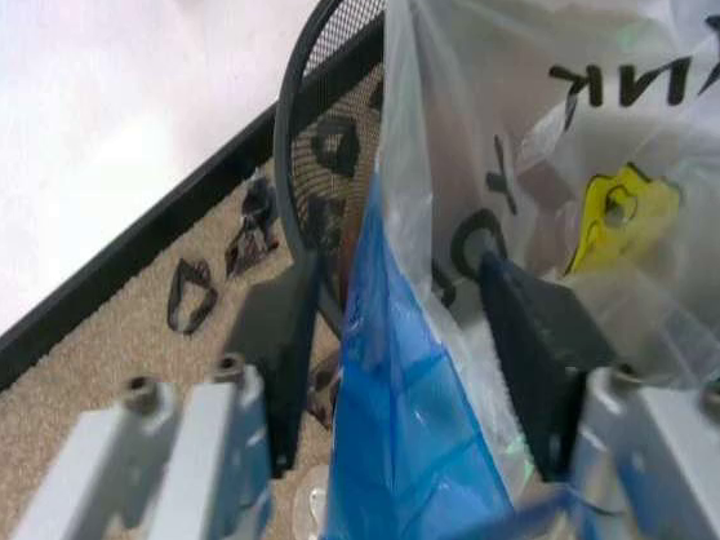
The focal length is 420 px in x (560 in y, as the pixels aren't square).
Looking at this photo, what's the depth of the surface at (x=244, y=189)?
52.6 centimetres
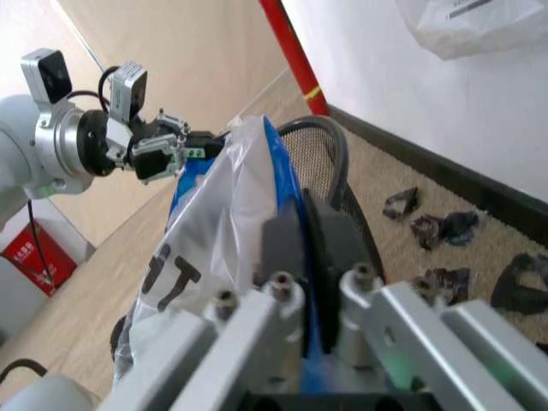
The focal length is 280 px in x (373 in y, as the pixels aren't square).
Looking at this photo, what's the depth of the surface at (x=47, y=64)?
33.4 centimetres
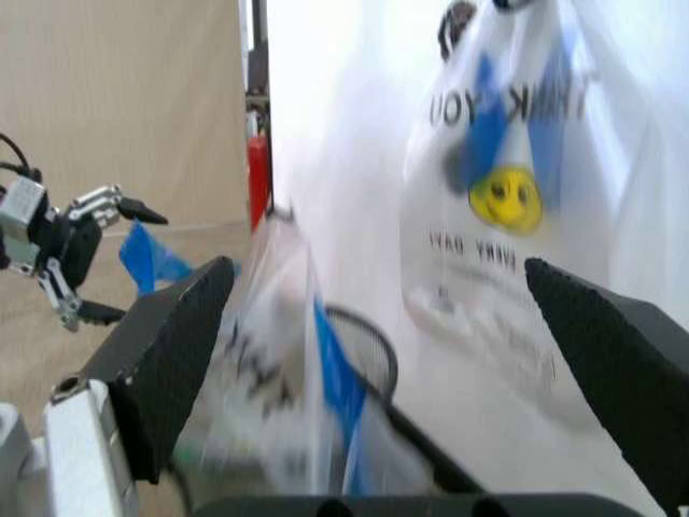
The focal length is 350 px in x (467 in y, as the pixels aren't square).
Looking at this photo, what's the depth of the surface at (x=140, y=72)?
197.2 centimetres
